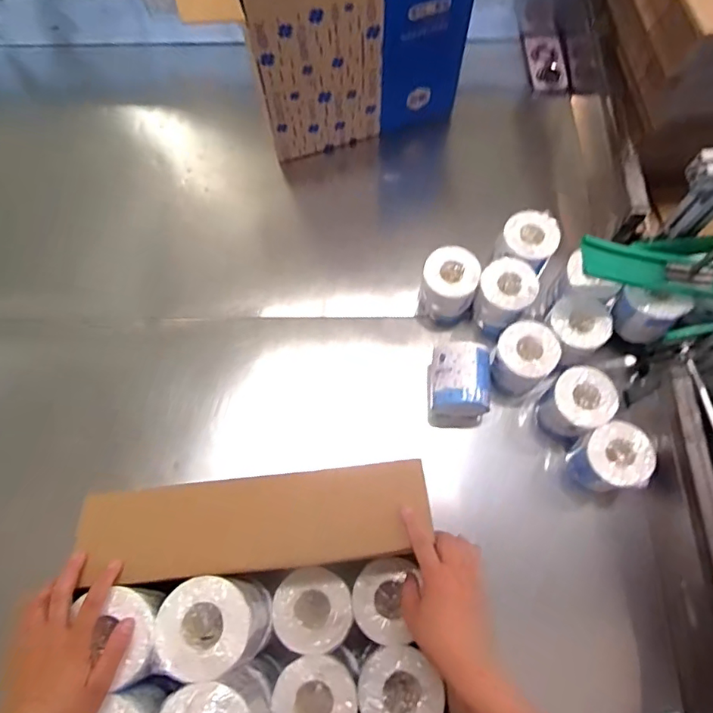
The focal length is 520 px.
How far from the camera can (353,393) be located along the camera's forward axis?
1007 millimetres

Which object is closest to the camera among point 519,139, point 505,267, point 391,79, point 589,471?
point 589,471

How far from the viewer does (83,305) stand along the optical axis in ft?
4.174

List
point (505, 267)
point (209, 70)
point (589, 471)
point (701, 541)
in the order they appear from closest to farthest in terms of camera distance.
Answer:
point (701, 541)
point (589, 471)
point (505, 267)
point (209, 70)

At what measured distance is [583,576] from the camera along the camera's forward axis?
1.025 m

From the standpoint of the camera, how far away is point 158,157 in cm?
121.4

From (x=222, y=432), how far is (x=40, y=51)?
46.16 inches

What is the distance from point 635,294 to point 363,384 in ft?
1.637

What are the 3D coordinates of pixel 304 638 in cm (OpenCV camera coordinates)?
(-6.2, 34.0, 62.9)

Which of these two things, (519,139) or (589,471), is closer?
(589,471)

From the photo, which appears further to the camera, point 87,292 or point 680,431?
point 87,292

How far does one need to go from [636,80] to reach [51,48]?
56.06 inches

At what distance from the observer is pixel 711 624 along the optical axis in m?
0.717

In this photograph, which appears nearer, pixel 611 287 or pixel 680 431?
pixel 680 431

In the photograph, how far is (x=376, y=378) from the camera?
1.008 meters

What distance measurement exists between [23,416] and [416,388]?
3.337ft

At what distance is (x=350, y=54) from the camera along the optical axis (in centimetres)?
95.2

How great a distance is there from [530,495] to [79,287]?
1109mm

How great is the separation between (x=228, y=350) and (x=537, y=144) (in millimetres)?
1138

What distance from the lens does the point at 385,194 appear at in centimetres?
135.0

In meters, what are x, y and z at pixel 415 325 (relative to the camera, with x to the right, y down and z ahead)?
(0.111, -0.058, 0.989)

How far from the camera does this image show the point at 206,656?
52.3 centimetres

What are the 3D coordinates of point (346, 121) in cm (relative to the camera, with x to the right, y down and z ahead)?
(-2.2, -49.7, 110.3)
